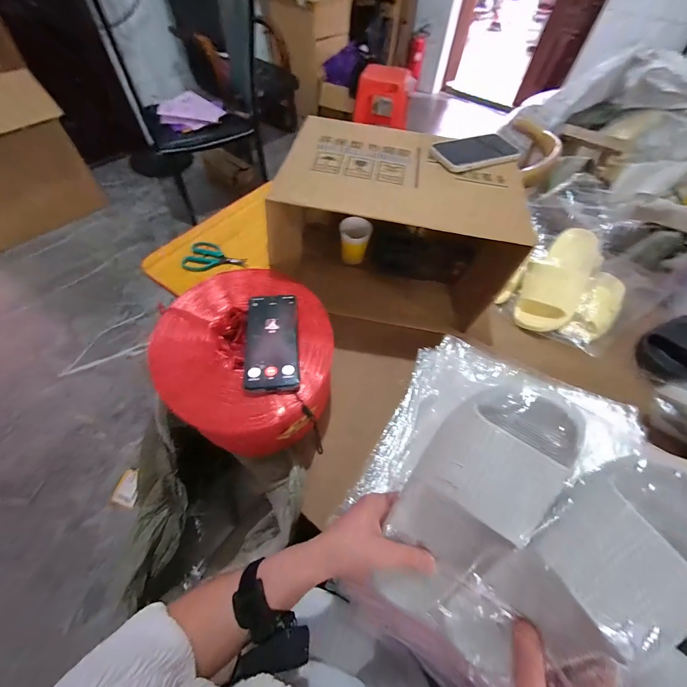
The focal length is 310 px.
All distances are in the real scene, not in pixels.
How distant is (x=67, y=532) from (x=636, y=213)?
314.9 cm

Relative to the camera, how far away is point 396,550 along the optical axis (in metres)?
0.323

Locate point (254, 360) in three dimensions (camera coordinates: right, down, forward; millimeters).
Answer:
(-126, 24, 434)

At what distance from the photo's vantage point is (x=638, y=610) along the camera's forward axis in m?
0.224

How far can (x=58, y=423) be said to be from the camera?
1213mm

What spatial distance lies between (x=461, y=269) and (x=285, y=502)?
0.582m

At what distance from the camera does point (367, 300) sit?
0.637m

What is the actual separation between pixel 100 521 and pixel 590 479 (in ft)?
4.551

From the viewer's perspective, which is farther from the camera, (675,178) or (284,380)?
(675,178)

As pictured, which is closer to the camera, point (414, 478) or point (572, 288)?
point (414, 478)

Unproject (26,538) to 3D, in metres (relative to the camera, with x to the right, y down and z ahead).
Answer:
(-1.035, 0.635, 1.003)

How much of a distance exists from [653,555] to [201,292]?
1.953 feet

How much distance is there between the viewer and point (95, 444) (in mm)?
1157

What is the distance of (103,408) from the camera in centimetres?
124.6

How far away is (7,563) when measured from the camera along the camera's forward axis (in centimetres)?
96.6

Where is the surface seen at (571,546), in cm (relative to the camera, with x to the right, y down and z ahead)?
(17.7, 15.8, 23.9)

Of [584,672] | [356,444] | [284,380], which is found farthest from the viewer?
[356,444]

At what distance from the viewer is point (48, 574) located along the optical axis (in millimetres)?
953

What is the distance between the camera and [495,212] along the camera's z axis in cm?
49.1

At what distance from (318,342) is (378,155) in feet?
1.165

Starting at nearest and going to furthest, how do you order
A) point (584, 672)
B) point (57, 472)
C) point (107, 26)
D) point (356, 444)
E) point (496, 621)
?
point (584, 672), point (496, 621), point (356, 444), point (57, 472), point (107, 26)

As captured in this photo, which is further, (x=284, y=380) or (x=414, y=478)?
(x=284, y=380)

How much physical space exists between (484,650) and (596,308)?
0.648 m
